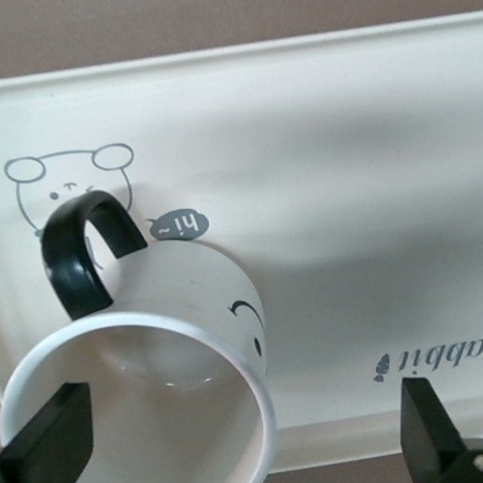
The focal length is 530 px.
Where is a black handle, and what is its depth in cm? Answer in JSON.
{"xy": [71, 269], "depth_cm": 18.0}
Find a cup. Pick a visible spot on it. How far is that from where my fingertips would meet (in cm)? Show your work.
Where the fingertips would meet: at (249, 391), depth ≈ 16.4 cm
Cup: at (167, 349), depth ≈ 27.0 cm
Forward = object depth − fingertip depth = 27.0 − 16.4 = 10.6 cm
Right of the fingertips ≈ -4.9 cm
Down from the fingertips ≈ 1.8 cm
Straight-line distance = √(forward² + right² + down²) = √(10.6² + (-4.9)² + 1.8²) = 11.8 cm
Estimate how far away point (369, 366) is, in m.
0.280
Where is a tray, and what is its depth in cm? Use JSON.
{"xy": [396, 177], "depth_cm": 25.3}
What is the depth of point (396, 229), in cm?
26.1
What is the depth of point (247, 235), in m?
0.257
